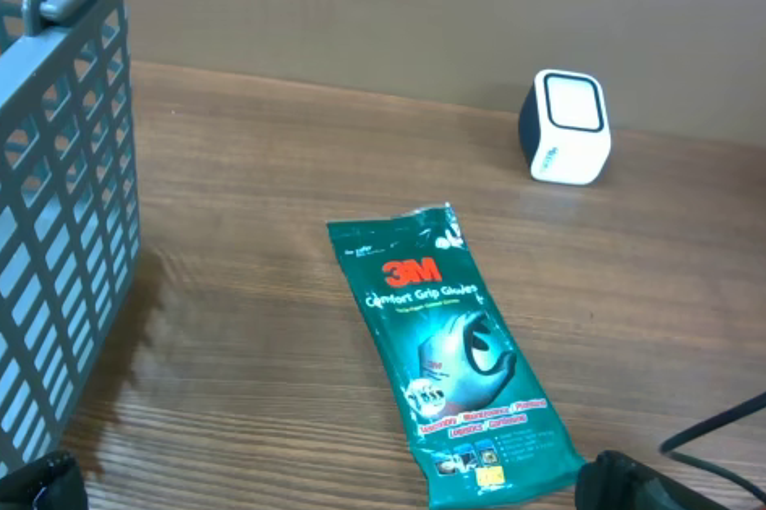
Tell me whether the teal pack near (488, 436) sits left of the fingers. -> No
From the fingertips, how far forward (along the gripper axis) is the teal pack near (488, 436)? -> 9.4 inches
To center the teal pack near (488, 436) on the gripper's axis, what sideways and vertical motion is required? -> 4.4 inches to the right, 7.9 inches down
